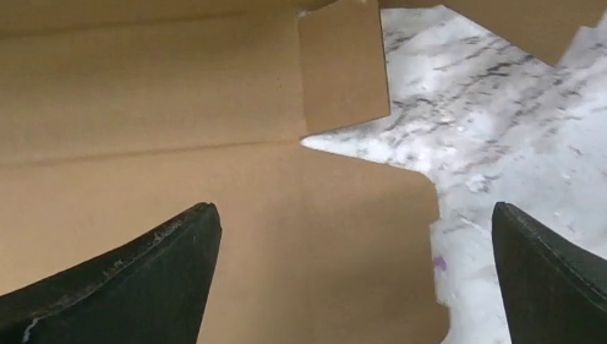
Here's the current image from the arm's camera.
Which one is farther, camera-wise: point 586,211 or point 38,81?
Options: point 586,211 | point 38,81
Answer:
point 38,81
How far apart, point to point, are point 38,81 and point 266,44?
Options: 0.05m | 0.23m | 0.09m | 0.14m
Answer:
0.09m
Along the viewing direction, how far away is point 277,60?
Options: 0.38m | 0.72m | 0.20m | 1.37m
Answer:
0.20m
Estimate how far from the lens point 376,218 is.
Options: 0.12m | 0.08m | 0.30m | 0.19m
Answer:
0.19m
